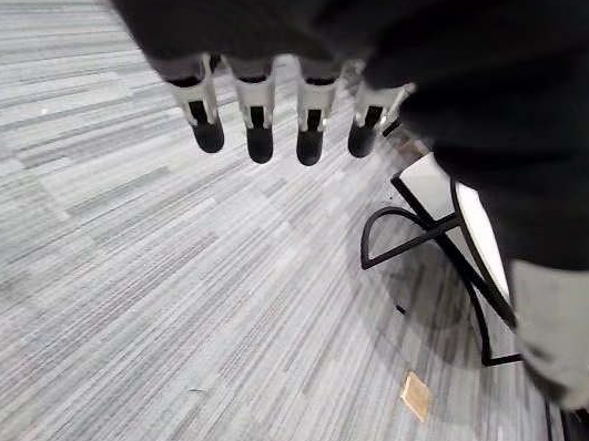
(1) What's the depth to the point at 132,202? Roughly is fine. Reply in plain English.
Solution: From the viewpoint of this photo, the point at 132,202 is 63 cm away.
(2) What's the depth to the point at 270,350? Roughly is fine. Reply in plain English.
Solution: From the viewpoint of this photo, the point at 270,350 is 65 cm away.
(3) What's the depth to the point at 102,132? Roughly is fine. Reply in plain English.
Solution: From the viewpoint of this photo, the point at 102,132 is 67 cm away.
